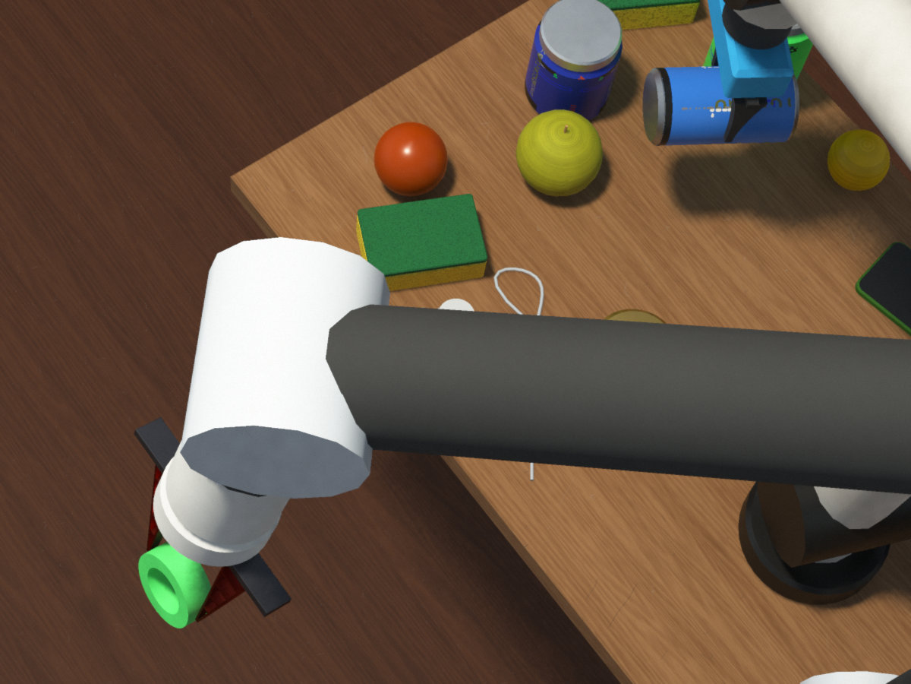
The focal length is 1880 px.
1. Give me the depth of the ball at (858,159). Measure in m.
1.72
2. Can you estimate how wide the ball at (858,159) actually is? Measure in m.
0.06
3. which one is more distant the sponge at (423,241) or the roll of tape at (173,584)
sponge
